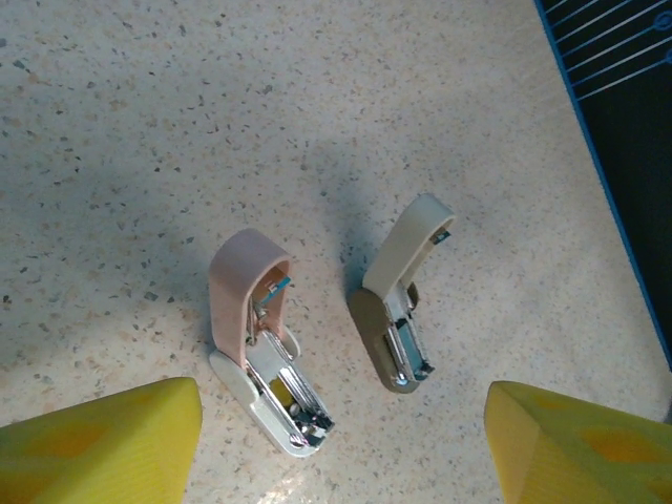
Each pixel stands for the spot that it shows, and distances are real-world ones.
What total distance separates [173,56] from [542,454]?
7.94 inches

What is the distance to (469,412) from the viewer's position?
0.258 meters

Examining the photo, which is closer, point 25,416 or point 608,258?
point 25,416

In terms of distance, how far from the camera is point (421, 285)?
9.98 inches

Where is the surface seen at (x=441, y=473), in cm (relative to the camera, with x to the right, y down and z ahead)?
(6.1, 12.8, 23.3)

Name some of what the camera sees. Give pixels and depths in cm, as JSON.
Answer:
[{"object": "beige stapler", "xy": [405, 305], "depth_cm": 21.1}]

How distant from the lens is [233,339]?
143mm

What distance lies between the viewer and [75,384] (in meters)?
0.140

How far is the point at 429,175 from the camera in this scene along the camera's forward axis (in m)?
0.280

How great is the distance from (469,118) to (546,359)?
0.203m

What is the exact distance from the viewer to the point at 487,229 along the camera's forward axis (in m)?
0.310

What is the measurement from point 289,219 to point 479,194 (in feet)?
0.566

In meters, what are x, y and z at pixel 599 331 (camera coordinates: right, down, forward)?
(0.254, 0.077, 0.391)

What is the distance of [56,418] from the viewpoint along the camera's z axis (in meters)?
0.070

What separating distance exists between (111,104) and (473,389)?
254mm

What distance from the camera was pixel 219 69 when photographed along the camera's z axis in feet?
0.649

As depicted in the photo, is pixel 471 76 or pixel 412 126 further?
pixel 471 76
